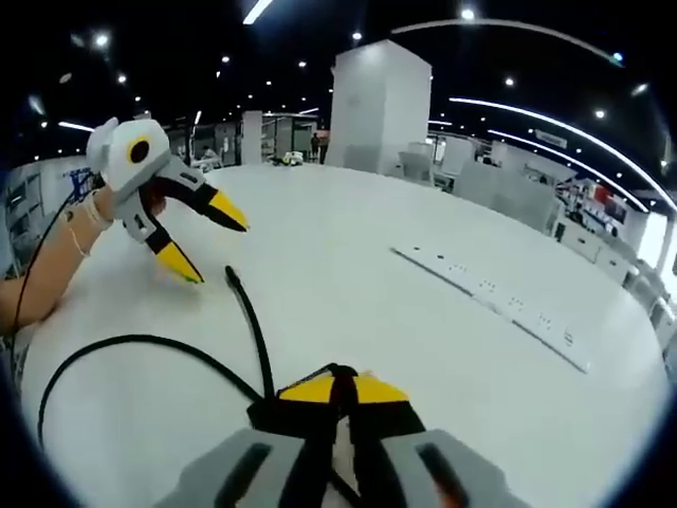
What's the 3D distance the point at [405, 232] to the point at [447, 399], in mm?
Around 279 mm.

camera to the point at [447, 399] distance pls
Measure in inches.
Around 4.4 in.

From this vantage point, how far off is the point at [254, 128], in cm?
Around 603.0 cm.

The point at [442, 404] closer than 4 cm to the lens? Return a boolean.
False

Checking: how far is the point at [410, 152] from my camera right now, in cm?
Around 208.0 cm.

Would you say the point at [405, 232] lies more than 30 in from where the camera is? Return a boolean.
False

